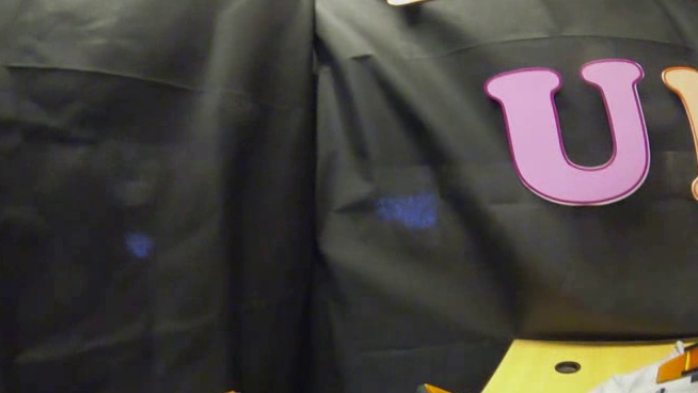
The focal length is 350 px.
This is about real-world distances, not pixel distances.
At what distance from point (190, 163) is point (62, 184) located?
0.183 metres

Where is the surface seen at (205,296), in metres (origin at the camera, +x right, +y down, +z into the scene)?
(-0.195, 0.150, 0.415)

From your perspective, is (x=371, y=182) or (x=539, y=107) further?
(x=371, y=182)

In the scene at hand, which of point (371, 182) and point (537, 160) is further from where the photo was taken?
point (371, 182)

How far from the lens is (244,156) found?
1.743ft

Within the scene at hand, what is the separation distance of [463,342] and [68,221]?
76.5 cm

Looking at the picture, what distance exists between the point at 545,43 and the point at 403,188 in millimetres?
511

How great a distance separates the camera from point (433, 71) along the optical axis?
2.363ft

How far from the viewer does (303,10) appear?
81.3 centimetres

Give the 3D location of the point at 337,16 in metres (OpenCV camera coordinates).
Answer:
(-0.021, -0.571, 0.829)

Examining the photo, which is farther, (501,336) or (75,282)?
(501,336)

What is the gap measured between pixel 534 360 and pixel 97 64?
3.063 ft

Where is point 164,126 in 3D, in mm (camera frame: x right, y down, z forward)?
(-245, -116, 407)

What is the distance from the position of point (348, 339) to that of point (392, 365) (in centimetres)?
12.6

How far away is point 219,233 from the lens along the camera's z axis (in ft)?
1.491

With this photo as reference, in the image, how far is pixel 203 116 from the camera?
1.519 ft

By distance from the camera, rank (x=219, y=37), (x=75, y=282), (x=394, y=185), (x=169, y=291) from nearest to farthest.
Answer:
(x=75, y=282) → (x=169, y=291) → (x=219, y=37) → (x=394, y=185)

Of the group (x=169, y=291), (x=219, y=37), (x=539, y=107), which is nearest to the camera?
(x=169, y=291)

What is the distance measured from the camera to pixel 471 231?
69.3 centimetres

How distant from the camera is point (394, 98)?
76.3 centimetres

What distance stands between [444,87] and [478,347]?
0.662m

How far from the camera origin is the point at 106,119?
1.091ft

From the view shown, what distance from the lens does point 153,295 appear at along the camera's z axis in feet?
1.156
